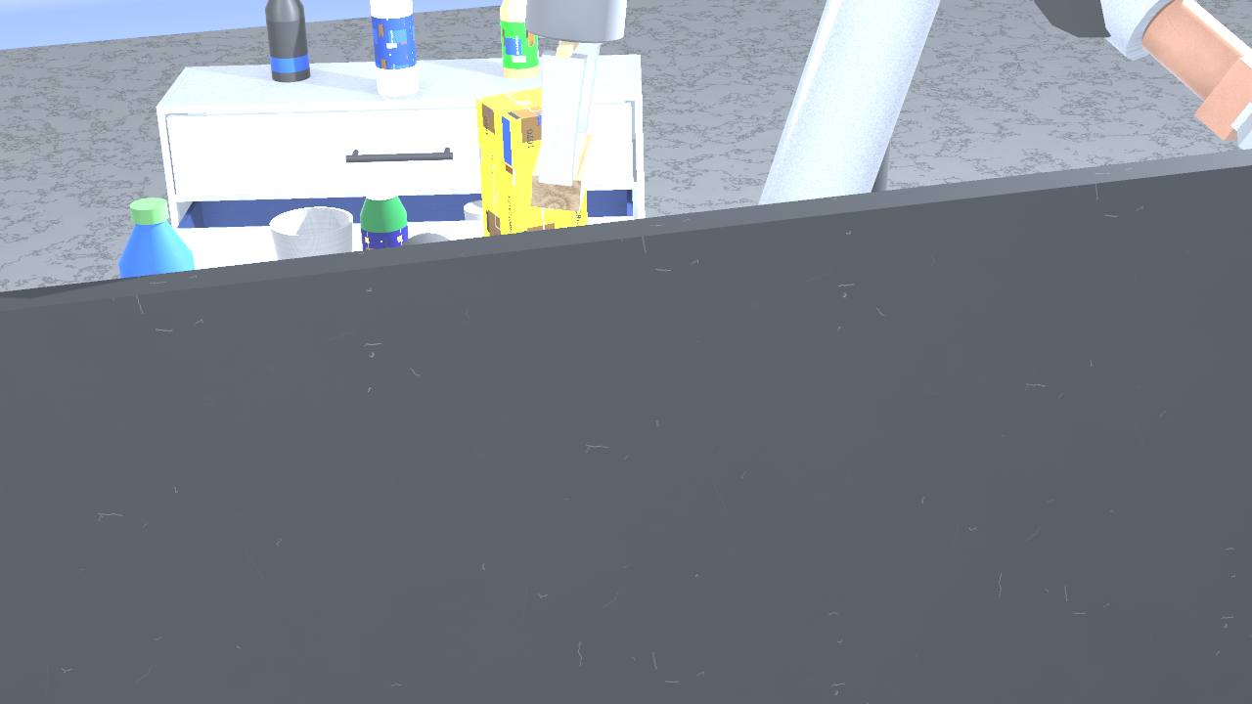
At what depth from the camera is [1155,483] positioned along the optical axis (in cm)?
89.1

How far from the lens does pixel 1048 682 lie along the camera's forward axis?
0.922m

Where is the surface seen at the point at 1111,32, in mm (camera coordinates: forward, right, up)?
(1301, 327, 215)

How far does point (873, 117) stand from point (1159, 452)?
0.395 meters

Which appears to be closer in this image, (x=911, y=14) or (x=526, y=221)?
(x=911, y=14)

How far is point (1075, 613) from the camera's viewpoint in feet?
2.986

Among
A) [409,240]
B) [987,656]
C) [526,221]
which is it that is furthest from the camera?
[409,240]

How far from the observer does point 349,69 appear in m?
2.948

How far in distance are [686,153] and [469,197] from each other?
5.959ft

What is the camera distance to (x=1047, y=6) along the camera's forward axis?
1.302 metres

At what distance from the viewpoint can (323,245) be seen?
5.546 ft

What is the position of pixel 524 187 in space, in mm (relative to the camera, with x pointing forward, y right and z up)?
(1657, -87, 141)

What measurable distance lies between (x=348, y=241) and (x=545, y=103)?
54.2 cm

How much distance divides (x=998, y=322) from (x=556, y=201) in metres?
0.472

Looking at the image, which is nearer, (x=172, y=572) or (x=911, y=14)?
(x=172, y=572)

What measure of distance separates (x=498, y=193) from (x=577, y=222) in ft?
0.242

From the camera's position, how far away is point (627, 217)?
2749 mm

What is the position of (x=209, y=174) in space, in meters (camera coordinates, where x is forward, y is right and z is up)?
(2.828, -0.609, 0.260)

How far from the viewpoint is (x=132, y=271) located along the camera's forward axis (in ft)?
5.217

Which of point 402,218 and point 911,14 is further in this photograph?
point 402,218

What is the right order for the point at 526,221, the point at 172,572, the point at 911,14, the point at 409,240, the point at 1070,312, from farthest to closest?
1. the point at 409,240
2. the point at 526,221
3. the point at 911,14
4. the point at 1070,312
5. the point at 172,572

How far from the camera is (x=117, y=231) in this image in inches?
169.99

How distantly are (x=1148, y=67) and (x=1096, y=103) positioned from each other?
1.224ft
